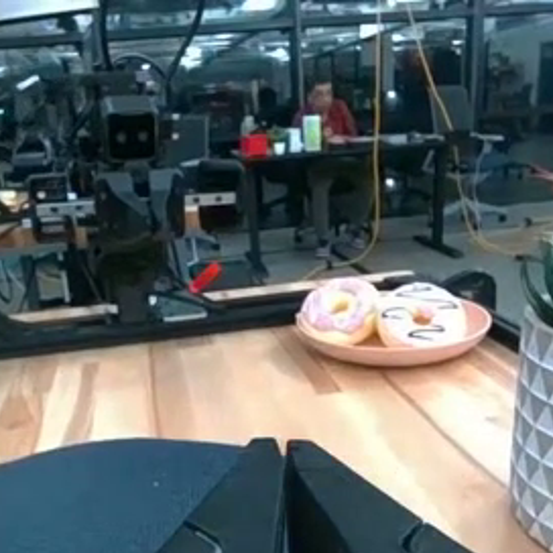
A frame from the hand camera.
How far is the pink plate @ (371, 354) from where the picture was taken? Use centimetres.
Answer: 61.8 cm.
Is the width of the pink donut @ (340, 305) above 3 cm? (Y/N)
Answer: Y.
